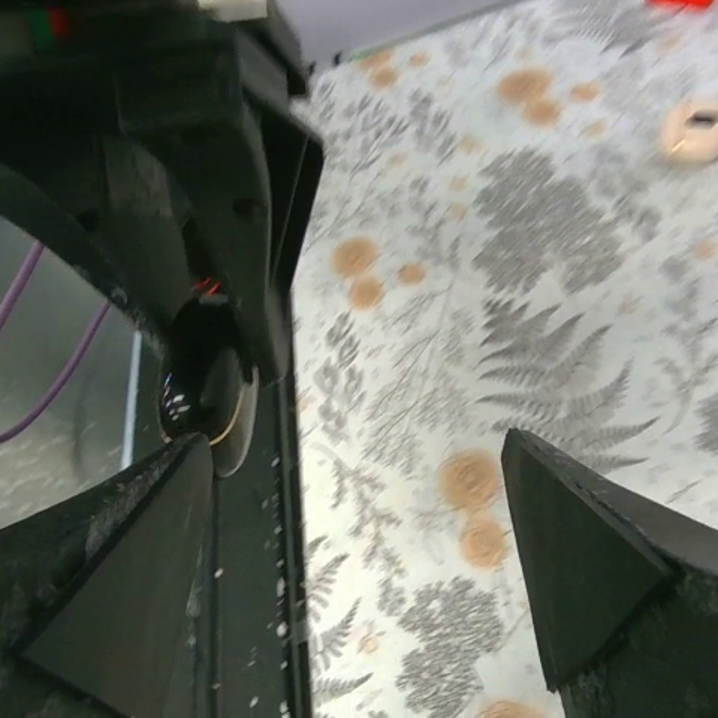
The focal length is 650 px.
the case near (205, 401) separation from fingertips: 52 mm
